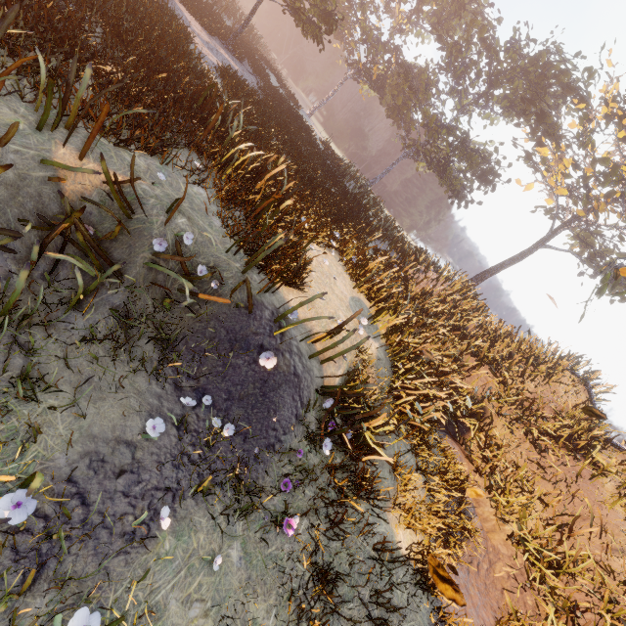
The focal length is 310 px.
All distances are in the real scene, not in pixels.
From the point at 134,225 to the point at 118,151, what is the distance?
53.5 inches

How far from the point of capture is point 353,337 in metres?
7.77

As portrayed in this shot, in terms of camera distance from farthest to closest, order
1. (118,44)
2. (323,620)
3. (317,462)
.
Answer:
(118,44)
(317,462)
(323,620)

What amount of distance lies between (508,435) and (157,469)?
12623 millimetres

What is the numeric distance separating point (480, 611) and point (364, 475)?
5.19 meters

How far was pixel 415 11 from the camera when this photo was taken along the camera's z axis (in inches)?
1240

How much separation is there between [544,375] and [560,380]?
0.62 meters

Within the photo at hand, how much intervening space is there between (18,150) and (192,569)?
5148mm

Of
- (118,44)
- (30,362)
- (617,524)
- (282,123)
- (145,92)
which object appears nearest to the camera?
(30,362)

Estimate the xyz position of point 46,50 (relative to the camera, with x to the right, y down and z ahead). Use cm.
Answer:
(-381, -375, 447)

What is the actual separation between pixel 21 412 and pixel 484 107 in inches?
1454

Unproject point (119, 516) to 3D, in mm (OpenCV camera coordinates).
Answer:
(-1999, 2110, 3238)

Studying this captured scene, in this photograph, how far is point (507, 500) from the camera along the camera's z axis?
32.4 ft

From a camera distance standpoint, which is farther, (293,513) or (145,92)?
(145,92)

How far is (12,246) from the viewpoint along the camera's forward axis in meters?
3.80

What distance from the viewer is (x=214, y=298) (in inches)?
193

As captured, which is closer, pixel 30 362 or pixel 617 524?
pixel 30 362

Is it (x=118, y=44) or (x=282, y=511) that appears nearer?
(x=282, y=511)

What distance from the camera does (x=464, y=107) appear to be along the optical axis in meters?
30.5

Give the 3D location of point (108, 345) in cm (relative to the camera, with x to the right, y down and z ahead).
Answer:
(-274, 44, 419)

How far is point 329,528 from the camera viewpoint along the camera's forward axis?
191 inches

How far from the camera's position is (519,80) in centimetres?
2594

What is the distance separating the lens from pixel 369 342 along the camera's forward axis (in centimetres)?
856
